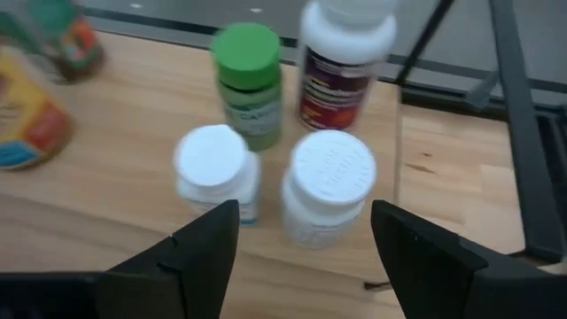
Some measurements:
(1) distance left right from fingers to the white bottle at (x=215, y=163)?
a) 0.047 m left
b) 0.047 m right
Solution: a)
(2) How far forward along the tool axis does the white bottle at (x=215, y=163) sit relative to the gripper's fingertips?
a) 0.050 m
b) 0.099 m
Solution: a)
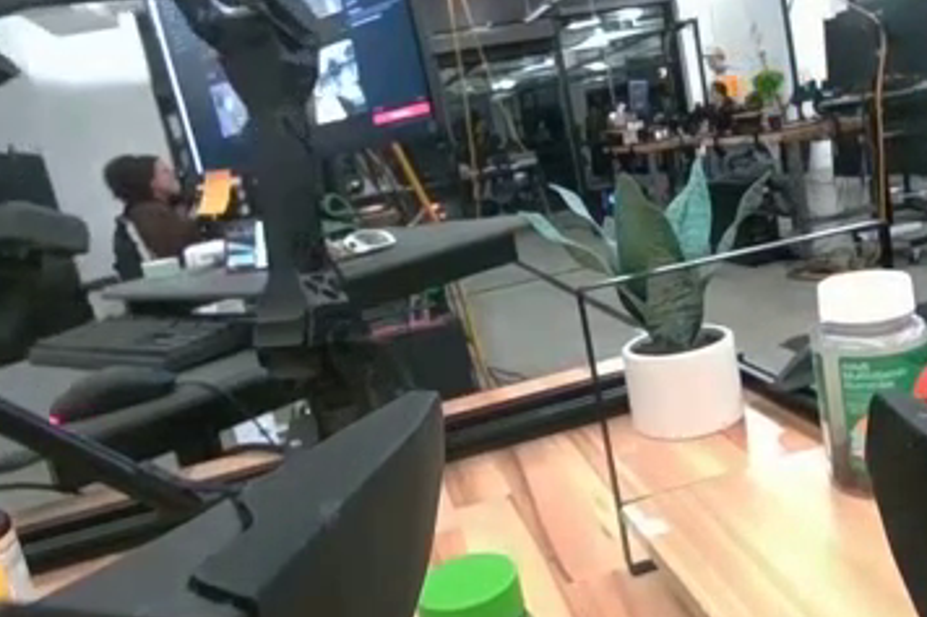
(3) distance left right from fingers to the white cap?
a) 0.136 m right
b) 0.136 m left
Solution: a)
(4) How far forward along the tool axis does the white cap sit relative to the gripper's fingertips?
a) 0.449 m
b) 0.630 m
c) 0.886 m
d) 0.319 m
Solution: d)
